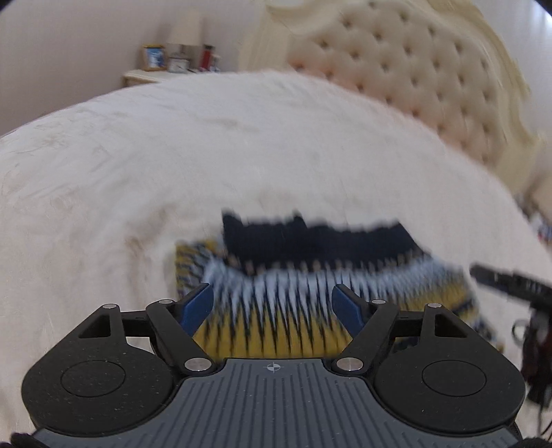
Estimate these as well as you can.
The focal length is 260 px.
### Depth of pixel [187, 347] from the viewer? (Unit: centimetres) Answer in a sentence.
Relative to the camera, pixel [187, 347] sits at a depth of 6.8 cm.

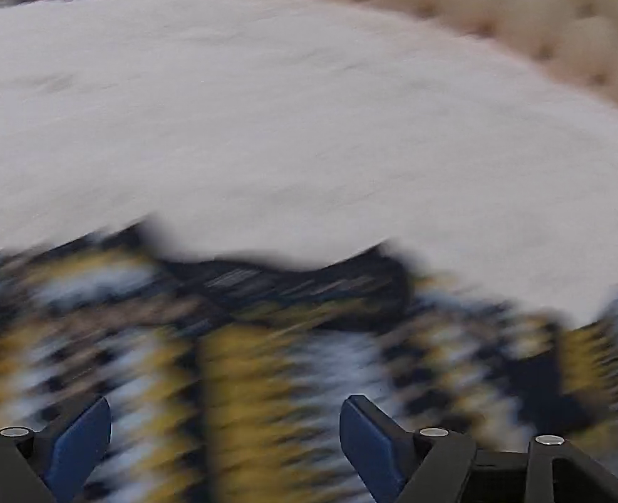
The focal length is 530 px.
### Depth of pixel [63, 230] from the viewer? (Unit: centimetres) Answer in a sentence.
Relative to the camera, pixel [63, 230] sits at a depth of 30.0 cm.

